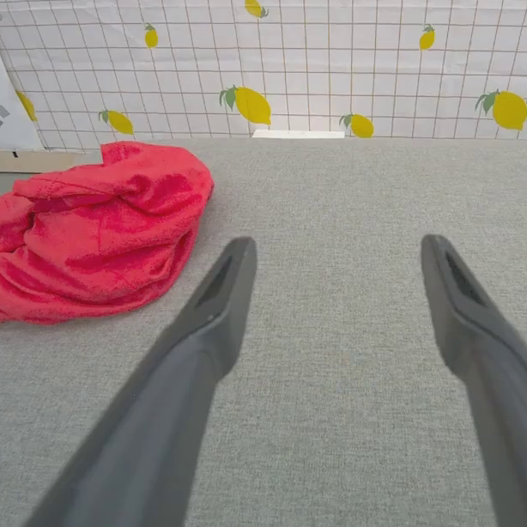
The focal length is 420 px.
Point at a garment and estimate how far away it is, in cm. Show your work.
Pixel: (87, 232)
Endpoints: (50, 172), (110, 314)
Span in pixels = √((110 - 50)² + (314 - 172)²) = 154 px
Actual span ≈ 10.6 cm
Distance from the camera = focal length × actual span / span in pixels = 420 × 10.6 / 154 = 28.9 cm
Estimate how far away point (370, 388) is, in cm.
23.5
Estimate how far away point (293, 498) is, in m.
0.196
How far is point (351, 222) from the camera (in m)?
0.348
